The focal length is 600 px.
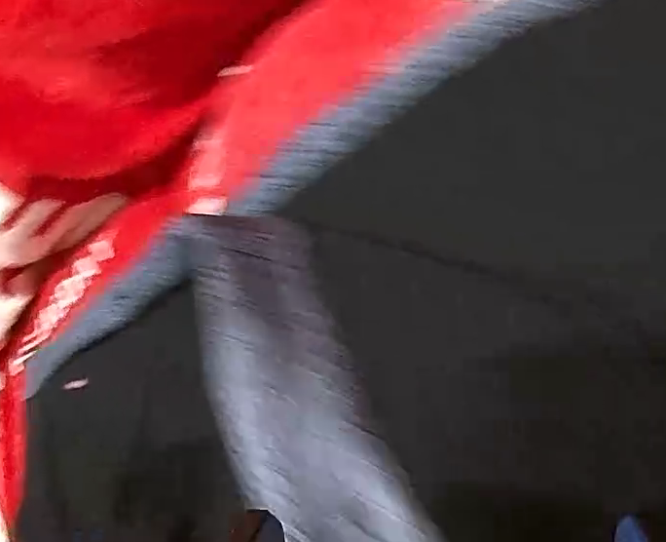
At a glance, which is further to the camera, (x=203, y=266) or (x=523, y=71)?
(x=203, y=266)

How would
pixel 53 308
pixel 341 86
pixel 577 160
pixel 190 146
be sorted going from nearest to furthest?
1. pixel 577 160
2. pixel 341 86
3. pixel 190 146
4. pixel 53 308

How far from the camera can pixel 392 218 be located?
0.233 m

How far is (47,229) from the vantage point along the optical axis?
50.8 centimetres

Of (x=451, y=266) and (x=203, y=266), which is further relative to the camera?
(x=203, y=266)

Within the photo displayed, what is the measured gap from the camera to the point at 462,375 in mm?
196

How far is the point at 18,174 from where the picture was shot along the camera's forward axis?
426 millimetres

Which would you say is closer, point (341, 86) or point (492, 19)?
point (492, 19)

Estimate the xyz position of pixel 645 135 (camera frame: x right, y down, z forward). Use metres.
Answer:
(0.092, -0.044, 0.161)

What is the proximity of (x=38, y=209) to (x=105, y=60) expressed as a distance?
0.542 ft

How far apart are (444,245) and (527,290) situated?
39 millimetres

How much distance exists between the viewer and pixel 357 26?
12.14 inches

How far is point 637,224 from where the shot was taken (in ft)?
0.526

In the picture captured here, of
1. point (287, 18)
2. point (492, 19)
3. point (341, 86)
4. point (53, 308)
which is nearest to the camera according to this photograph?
point (492, 19)

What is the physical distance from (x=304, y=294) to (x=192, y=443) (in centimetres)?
12.5

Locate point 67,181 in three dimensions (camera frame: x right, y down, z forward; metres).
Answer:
(-0.216, -0.077, 0.450)

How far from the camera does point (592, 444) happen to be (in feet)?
0.521

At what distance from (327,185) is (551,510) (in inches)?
6.51

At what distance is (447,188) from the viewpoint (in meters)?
0.215

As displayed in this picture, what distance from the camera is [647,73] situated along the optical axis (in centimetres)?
16.2

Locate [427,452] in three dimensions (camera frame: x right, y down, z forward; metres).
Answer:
(0.032, 0.062, 0.196)

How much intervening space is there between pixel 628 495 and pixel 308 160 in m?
0.199

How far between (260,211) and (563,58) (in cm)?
16.5
